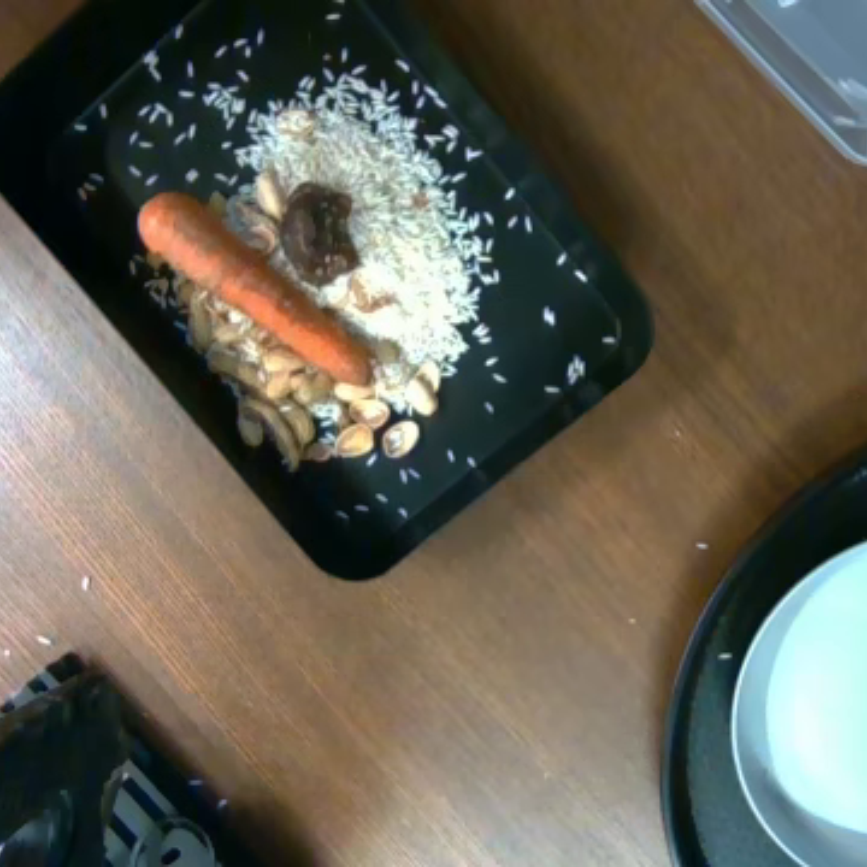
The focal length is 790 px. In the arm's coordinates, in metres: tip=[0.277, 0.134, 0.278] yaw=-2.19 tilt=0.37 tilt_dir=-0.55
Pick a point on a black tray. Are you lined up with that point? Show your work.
Black tray: pixel (54, 124)
Spot straight below the gripper: (522, 459)
Gap right in the picture ≈ -0.222 m
Gap up in the picture ≈ 0.154 m
Picture right, in the arm's axes = (cos(yaw), sin(yaw)) = (cos(-2.19), sin(-2.19)) = (-0.580, -0.814)
Picture up, in the arm's axes = (-sin(yaw), cos(yaw)) = (0.814, -0.580)
Move = gap right · picture right + gap up · picture up = -0.222 · (-0.580, -0.814) + 0.154 · (0.814, -0.580) = (0.254, 0.091) m
Target = tip + move = (0.277, 0.134) + (0.254, 0.091) = (0.531, 0.225) m
Distance to move = √(0.254² + 0.091²) = 0.270 m
Lined up (within 0.02 m)? 0.270 ≥ 0.02, so no
